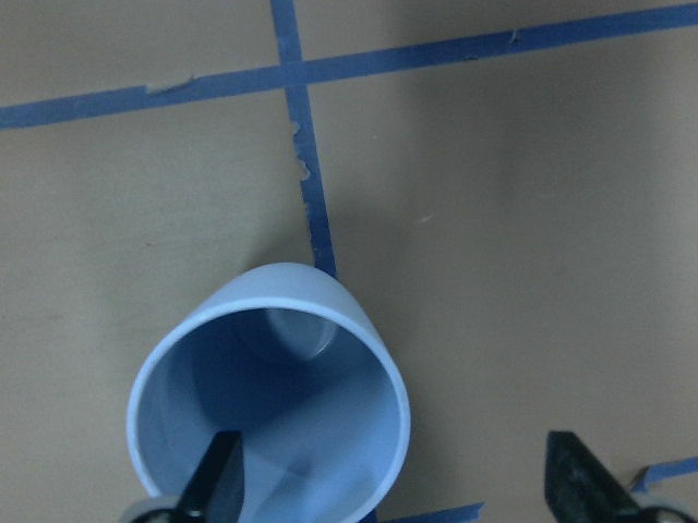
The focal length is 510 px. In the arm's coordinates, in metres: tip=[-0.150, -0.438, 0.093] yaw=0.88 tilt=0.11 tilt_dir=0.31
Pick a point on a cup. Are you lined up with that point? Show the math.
Cup: at (286, 365)
Going straight down, the gripper lands at: (391, 444)
Offset right in the picture ≈ -0.037 m
Offset up in the picture ≈ -0.006 m (as if seen from straight overhead; perspective puts the point's pixel above the landing spot)
Picture right, in the arm's axes = (cos(yaw), sin(yaw)) = (cos(0.88), sin(0.88)) = (0.637, 0.771)
Picture up, in the arm's axes = (-sin(yaw), cos(yaw)) = (-0.771, 0.637)
Move = offset right * picture right + offset up * picture up = -0.037 * (0.637, 0.771) + (-0.006) * (-0.771, 0.637) = (-0.019, -0.032) m
Target = tip + move = (-0.150, -0.438) + (-0.019, -0.032) = (-0.169, -0.470) m
Length of the move = sqrt((-0.019)^2 + (-0.032)^2) = 0.037 m
Lined up (within 0.02 m)? 0.037 >= 0.02, so no
